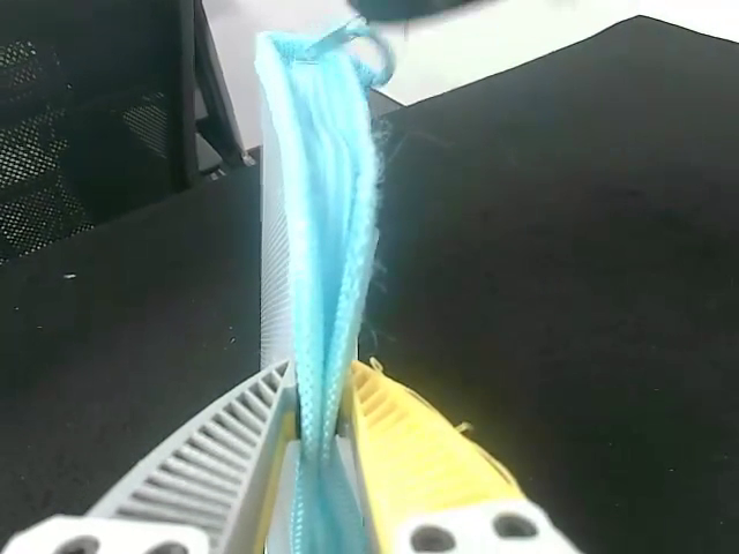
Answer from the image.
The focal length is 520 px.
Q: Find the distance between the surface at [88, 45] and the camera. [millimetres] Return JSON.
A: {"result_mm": 503}
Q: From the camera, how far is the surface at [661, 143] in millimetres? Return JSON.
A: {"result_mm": 455}
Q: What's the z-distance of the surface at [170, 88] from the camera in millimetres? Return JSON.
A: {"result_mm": 572}
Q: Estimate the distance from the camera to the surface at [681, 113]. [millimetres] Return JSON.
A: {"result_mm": 483}
